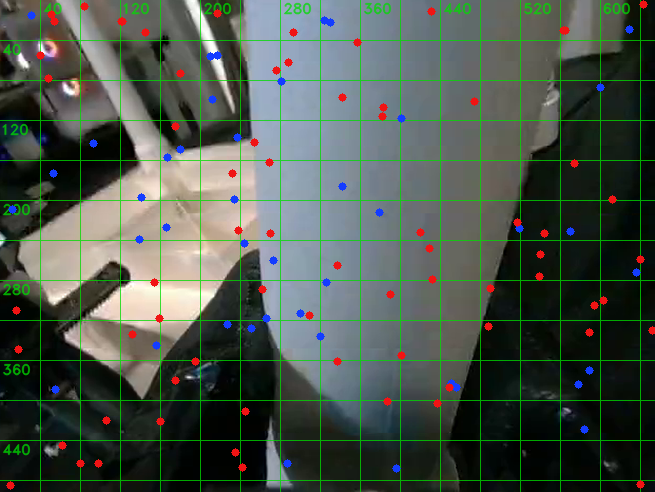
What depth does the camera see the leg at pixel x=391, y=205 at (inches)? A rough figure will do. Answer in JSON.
{"estimate_in": 2}
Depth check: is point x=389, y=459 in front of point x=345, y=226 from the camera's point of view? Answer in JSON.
{"estimate": false}
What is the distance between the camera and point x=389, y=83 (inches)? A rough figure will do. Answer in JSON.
{"estimate_in": 2}
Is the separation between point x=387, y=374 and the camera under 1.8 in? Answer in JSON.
{"estimate": false}
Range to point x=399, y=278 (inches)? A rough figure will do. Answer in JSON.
{"estimate_in": 2}
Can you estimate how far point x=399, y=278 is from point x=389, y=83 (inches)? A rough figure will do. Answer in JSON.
{"estimate_in": 1}
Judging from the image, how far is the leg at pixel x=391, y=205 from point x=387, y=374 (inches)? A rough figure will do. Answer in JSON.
{"estimate_in": 1}
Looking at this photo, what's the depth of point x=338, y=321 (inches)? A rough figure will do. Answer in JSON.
{"estimate_in": 2}
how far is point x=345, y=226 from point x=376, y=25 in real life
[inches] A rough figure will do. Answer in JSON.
{"estimate_in": 1}
